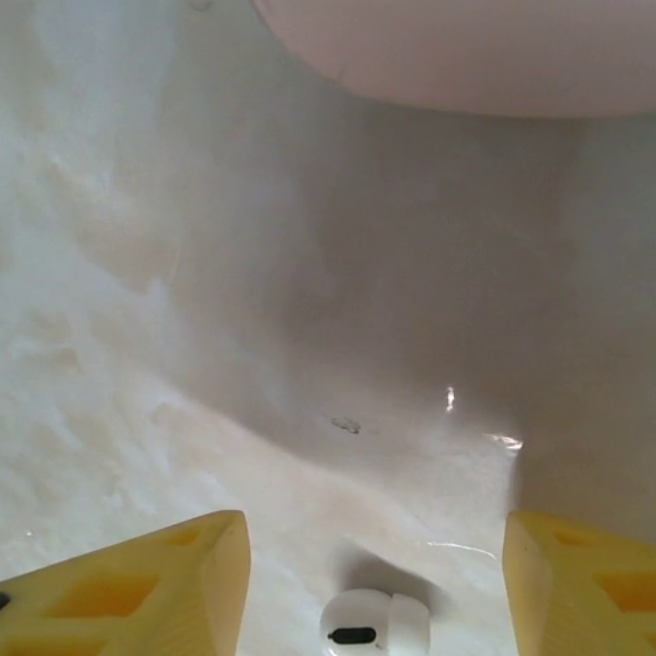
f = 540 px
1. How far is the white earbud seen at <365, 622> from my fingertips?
2.8cm
